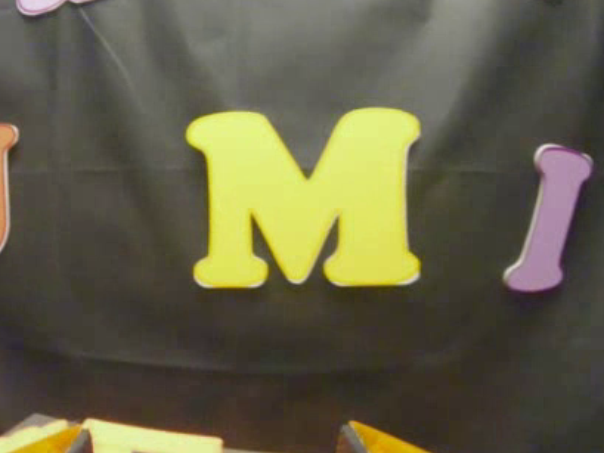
Check whether the distance from the camera to the spot at pixel (268,39) is below 30 cm. (Y/N)
Answer:
N
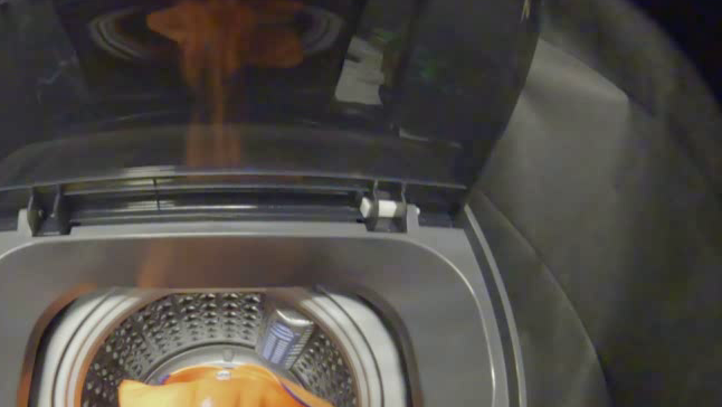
Check whether the distance from the camera to the spot at pixel (5,218) is below 8 cm. (Y/N)
Answer:
N
